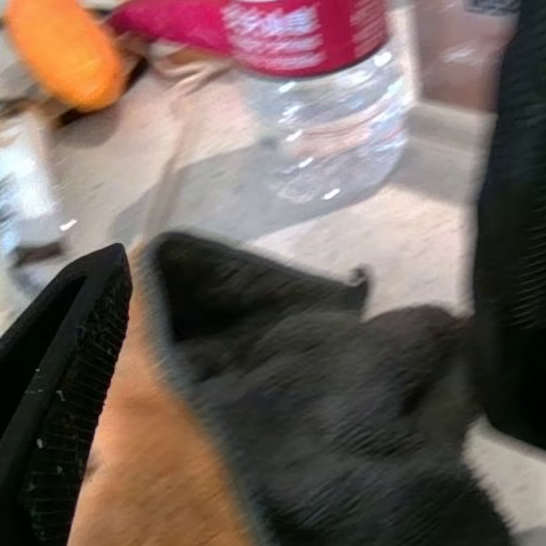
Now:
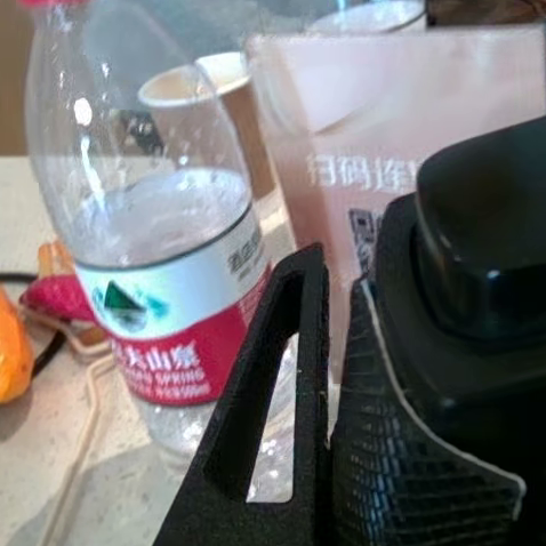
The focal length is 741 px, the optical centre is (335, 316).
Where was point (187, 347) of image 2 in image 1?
[308, 11]
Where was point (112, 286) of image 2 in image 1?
out of view
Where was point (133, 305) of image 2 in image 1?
out of view
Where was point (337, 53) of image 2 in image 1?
out of view
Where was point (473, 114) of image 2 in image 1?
out of view
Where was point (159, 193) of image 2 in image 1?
out of view
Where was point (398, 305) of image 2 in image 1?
moved
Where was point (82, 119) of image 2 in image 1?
out of view
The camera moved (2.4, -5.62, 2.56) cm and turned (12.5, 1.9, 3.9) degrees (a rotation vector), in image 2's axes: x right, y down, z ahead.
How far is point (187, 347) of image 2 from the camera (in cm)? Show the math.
In image 1: (308, 11)
Lens distortion: small
With the camera's turn undone = (308, 11) rotated by (-12.5, -1.9, -3.9) degrees = (272, 190)
Disparity in y = 190 - 347 = -157 px
Pixels from centre = 190 - 316 = -126 px
Depth = (focal length × move down - pixels from centre × move ahead) / disparity = (741 × (-5.62) - (-126) × 2.56) / (-157) = (-4164.42 - (-322.56)) / (-157) = -3841.86 / (-157) = 24.5 cm
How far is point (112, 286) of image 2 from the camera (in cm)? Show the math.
In image 1: out of view, so can't triangulate
Estimated depth ≈ 23.0 cm
